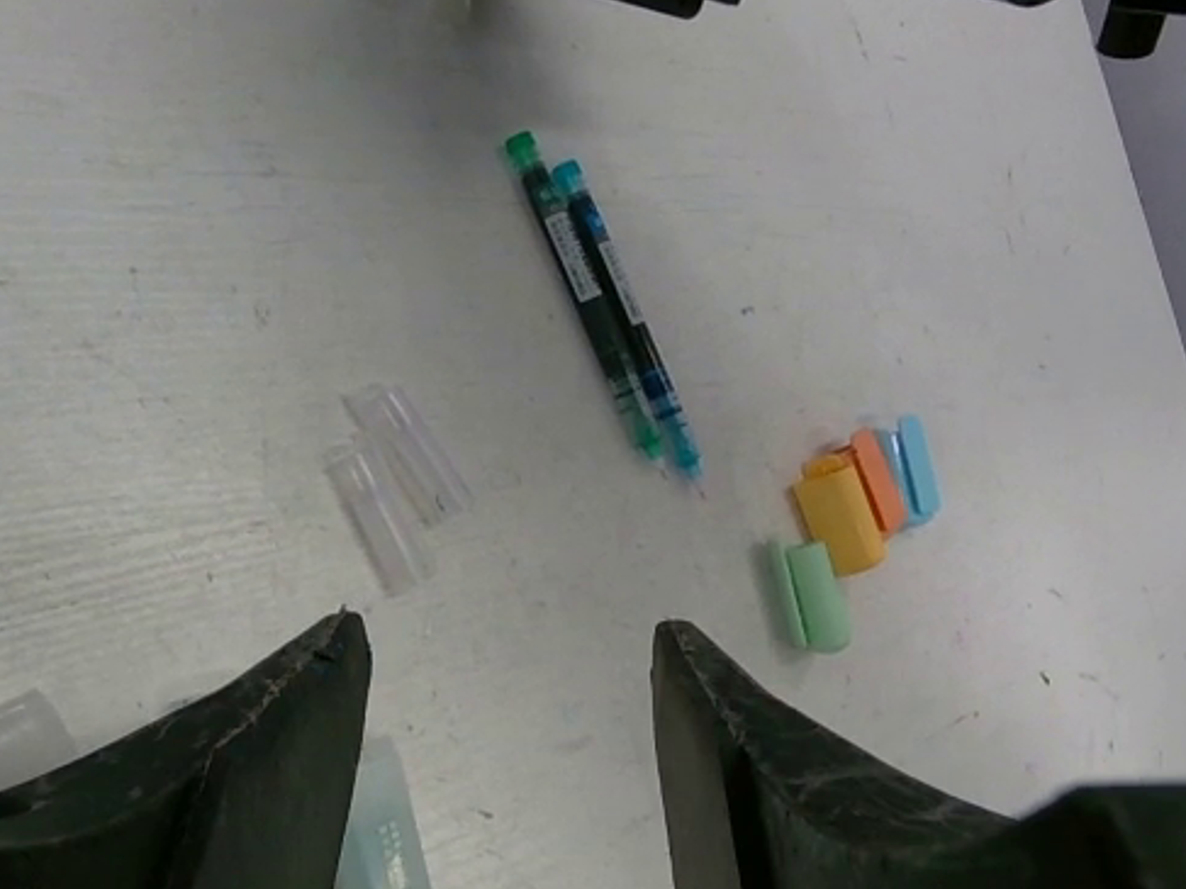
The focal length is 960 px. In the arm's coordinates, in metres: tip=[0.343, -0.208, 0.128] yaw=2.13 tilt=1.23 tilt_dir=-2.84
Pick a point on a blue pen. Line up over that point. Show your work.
Blue pen: pixel (597, 244)
Going straight down, the gripper lands at: (253, 695)
Gap right in the image ~ 0.099 m
Gap up in the image ~ 0.155 m
Image right, in the arm's axes = (cos(yaw), sin(yaw)) = (cos(2.13), sin(2.13)) = (-0.531, 0.848)
Image up, in the arm's axes = (-sin(yaw), cos(yaw)) = (-0.848, -0.531)
Move = gap right * image right + gap up * image up = 0.099 * (-0.531, 0.848) + 0.155 * (-0.848, -0.531) = (-0.184, 0.002) m
New position = tip + move = (0.343, -0.208) + (-0.184, 0.002) = (0.159, -0.206) m
Length of the move = sqrt((-0.184)**2 + 0.002**2) = 0.184 m
Lined up to begin with (within 0.02 m)? 0.184 >= 0.02, so no
